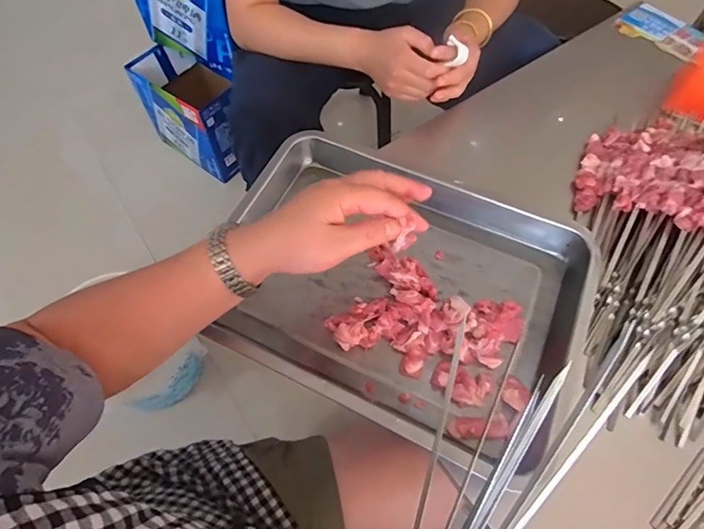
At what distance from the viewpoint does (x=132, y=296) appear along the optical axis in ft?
1.146

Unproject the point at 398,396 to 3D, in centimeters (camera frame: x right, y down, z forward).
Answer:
(4.6, 13.4, 44.2)

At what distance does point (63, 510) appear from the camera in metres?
0.199

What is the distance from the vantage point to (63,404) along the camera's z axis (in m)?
0.254

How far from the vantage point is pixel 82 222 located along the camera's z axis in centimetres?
227.2

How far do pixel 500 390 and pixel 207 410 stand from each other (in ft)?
2.373

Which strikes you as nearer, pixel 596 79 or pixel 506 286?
pixel 506 286

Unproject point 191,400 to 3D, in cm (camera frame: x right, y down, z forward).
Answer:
(-35.6, 29.9, 95.2)

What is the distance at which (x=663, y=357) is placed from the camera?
17.08 inches

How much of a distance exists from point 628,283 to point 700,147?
17.8 cm

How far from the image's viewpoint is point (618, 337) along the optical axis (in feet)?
1.486

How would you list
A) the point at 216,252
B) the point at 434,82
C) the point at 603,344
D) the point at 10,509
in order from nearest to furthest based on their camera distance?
1. the point at 10,509
2. the point at 216,252
3. the point at 603,344
4. the point at 434,82

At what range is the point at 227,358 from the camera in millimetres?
974

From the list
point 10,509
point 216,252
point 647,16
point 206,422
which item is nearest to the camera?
point 10,509

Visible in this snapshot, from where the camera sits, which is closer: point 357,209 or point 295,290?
point 357,209

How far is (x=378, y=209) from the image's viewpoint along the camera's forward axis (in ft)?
1.094

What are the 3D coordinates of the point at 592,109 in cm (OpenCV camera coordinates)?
(35.1, -22.6, 63.3)

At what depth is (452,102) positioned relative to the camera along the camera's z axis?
25.21 inches

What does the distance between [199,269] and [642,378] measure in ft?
1.416

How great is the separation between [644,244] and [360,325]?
1.074ft

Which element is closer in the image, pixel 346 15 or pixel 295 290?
pixel 295 290

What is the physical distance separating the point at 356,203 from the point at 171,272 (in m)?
0.162

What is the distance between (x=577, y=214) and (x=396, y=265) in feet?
0.789
